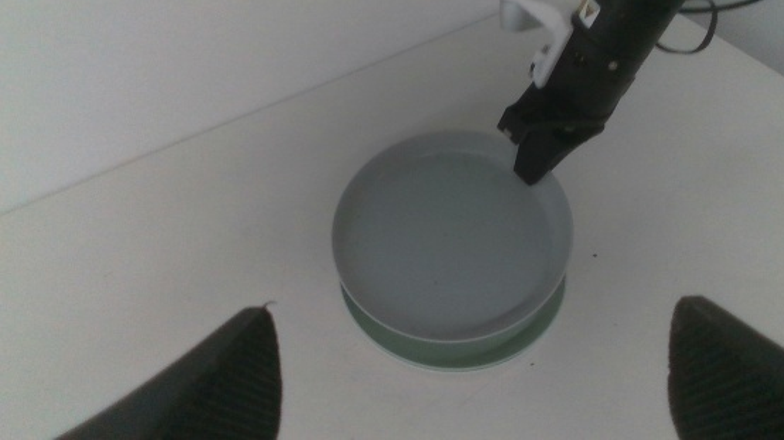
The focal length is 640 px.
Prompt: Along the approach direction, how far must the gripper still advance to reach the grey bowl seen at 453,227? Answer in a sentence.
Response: For the fingertips to be even with the grey bowl seen at 453,227, the arm must advance 372 millimetres.

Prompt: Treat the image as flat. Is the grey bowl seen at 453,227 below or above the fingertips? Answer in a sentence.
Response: The grey bowl seen at 453,227 appears above the fingertips in the image.

